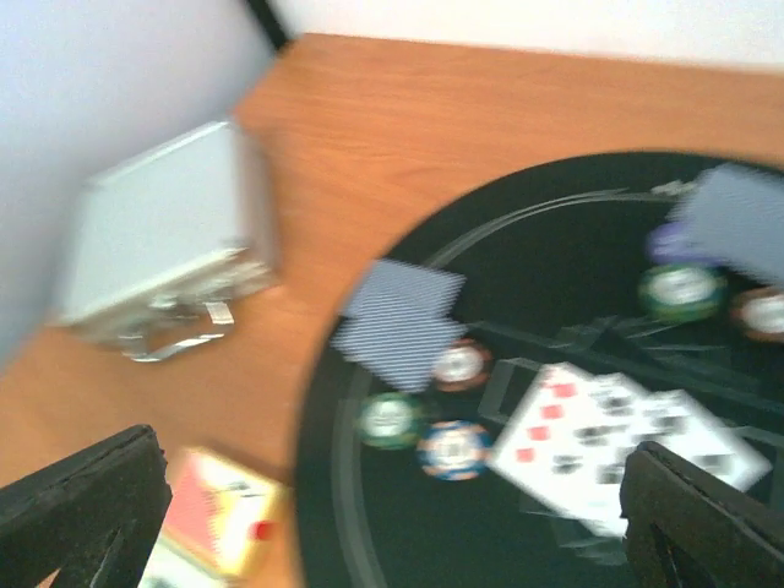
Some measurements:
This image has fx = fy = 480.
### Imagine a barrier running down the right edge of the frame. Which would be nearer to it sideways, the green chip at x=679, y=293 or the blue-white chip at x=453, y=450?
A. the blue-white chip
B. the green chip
B

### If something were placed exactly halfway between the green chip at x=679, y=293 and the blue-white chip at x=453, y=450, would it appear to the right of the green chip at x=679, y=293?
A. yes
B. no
B

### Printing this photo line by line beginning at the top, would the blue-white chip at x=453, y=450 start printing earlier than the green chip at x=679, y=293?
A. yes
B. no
B

